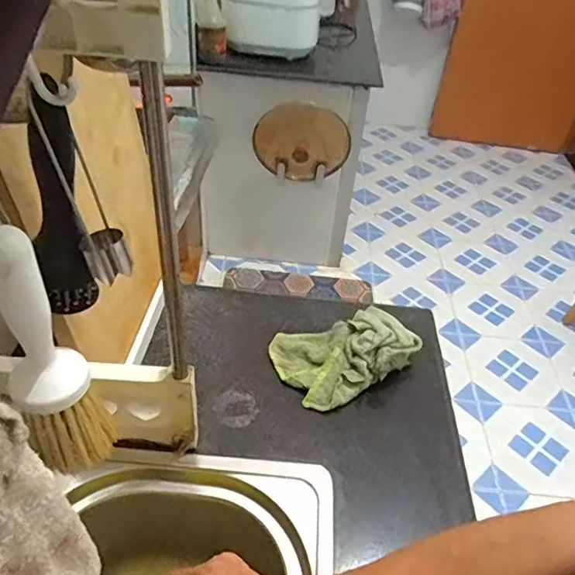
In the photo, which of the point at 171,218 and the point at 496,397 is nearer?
the point at 171,218

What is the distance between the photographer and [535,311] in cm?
205.9

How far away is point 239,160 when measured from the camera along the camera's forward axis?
1.878 meters

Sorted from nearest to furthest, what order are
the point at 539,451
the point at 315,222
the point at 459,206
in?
the point at 539,451
the point at 315,222
the point at 459,206

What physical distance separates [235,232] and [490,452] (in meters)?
1.203

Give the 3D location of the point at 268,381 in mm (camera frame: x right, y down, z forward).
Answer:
(-25, 124, 688)

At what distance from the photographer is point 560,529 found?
0.346 m

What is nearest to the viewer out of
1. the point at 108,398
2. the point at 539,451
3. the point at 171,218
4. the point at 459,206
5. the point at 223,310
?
the point at 171,218

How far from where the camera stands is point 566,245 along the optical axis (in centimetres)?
240.4

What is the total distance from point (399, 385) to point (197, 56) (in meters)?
1.367

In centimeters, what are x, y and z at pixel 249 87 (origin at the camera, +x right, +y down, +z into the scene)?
(-12.0, -63.5, 166.0)

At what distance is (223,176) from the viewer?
191.9 cm

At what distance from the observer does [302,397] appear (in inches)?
26.21

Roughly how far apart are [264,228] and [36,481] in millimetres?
1814

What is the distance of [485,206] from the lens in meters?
2.604

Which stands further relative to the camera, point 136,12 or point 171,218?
point 171,218

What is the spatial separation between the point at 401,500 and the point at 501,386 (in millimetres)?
1278

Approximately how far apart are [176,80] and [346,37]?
1.258 meters

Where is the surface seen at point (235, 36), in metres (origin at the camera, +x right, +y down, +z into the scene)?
(-0.168, -0.822, 1.705)

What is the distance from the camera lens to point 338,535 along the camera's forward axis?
0.549m

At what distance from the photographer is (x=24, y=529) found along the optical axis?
298 millimetres

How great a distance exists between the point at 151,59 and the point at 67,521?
1.006 feet

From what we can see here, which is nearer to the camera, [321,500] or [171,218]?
[171,218]
